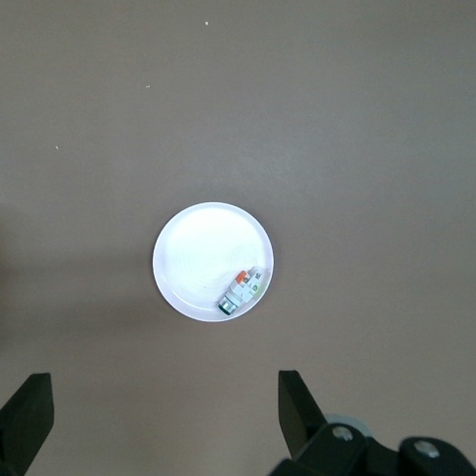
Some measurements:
planar TCP move to the white plate seen at <211, 242> (centimeters; count right and up as positive): [4.8, 0.5]
forward distance from the gripper tips along the gripper's axis to the white plate seen at <211, 242> (centimeters): 43.9
